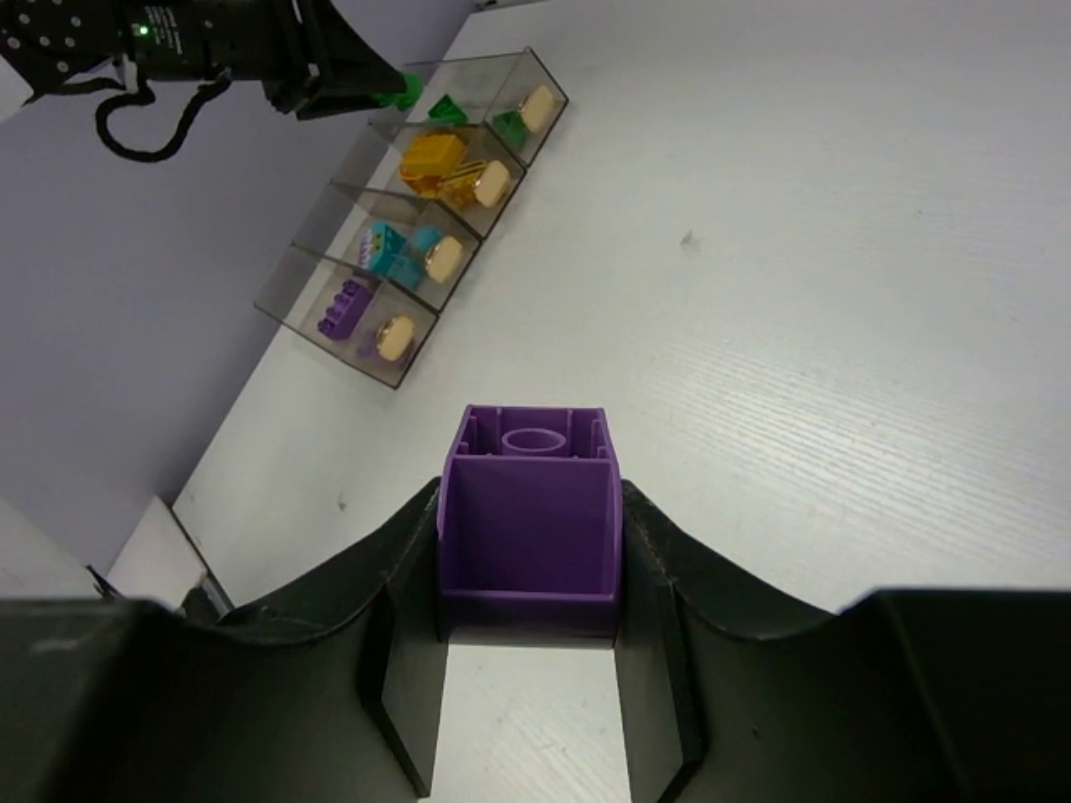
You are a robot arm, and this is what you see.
Could you tell me the width of the purple lego at column 529, row 494 in m? Digits only.
0.032
